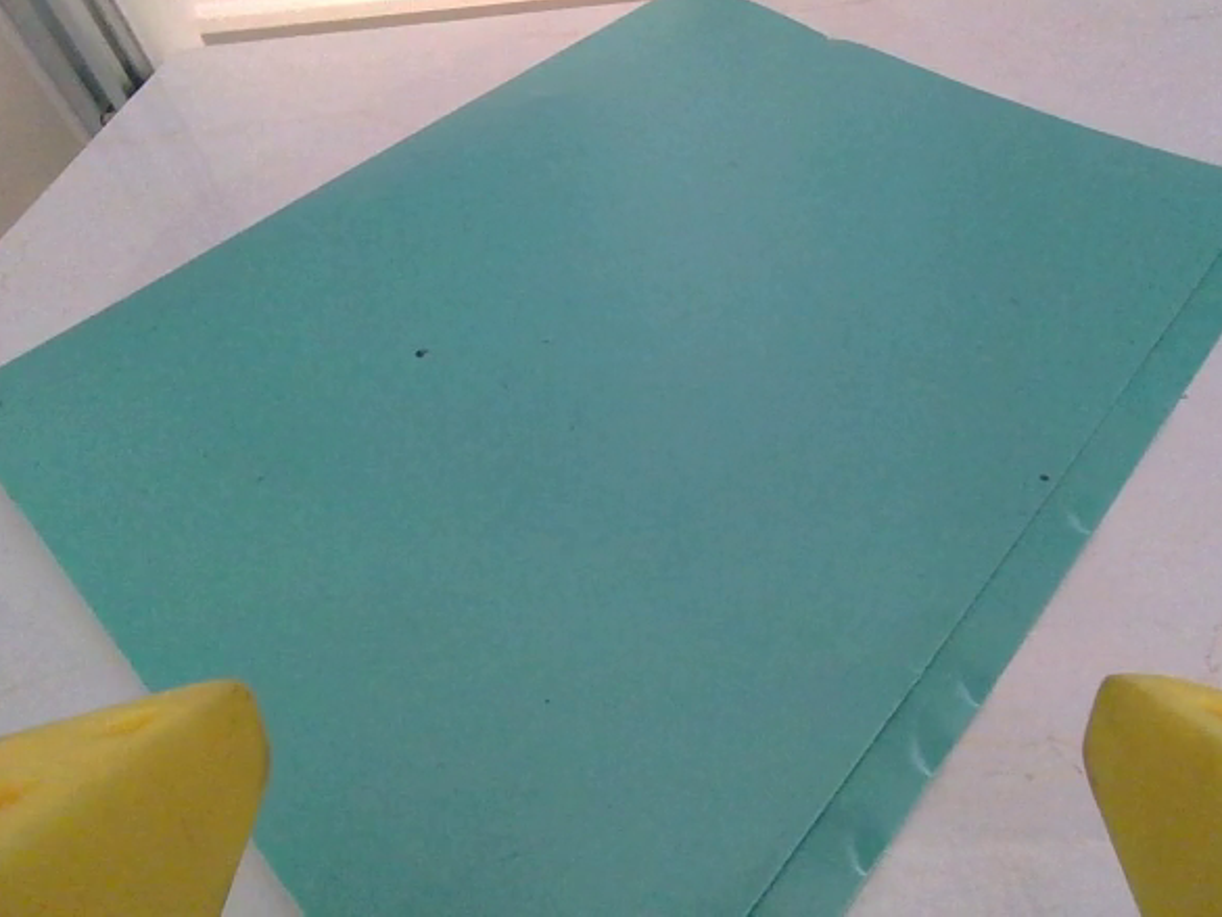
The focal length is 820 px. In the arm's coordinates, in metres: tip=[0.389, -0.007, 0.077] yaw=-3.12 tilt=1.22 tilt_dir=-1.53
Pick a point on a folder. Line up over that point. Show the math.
Folder: pixel (619, 439)
Going straight down, the gripper lands at: (704, 879)
Error right in the picture ≈ -0.017 m
Error up in the picture ≈ 0.100 m
Picture right, in the arm's axes = (cos(yaw), sin(yaw)) = (cos(-3.12), sin(-3.12)) = (-1.000, -0.022)
Picture up, in the arm's axes = (-sin(yaw), cos(yaw)) = (0.022, -1.000)
Move = error right * picture right + error up * picture up = -0.017 * (-1.000, -0.022) + 0.100 * (0.022, -1.000) = (0.019, -0.100) m
New position = tip + move = (0.389, -0.007) + (0.019, -0.100) = (0.408, -0.107) m
Distance to move = sqrt(0.019^2 + (-0.100)^2) = 0.102 m
Lined up before the move (within 0.02 m)? 0.102 >= 0.02, so no
